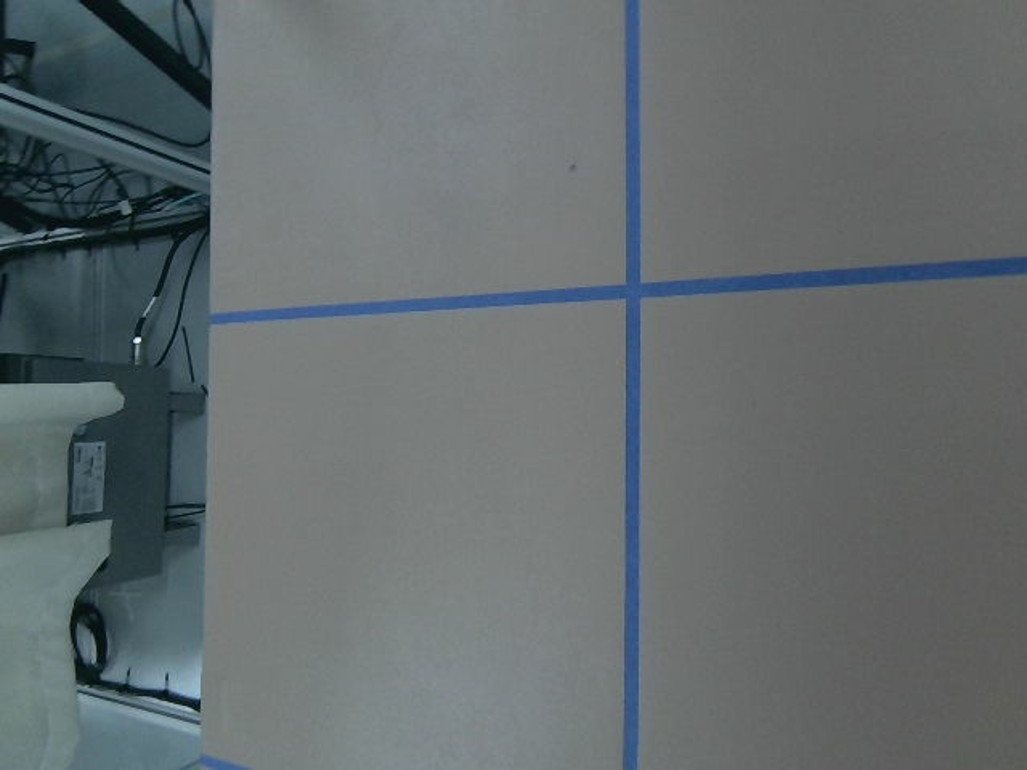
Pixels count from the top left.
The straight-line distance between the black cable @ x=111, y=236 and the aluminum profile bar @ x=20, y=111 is 68.9 cm.
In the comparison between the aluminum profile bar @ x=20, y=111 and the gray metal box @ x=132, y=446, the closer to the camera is the aluminum profile bar.
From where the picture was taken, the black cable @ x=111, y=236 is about 175.6 cm away.
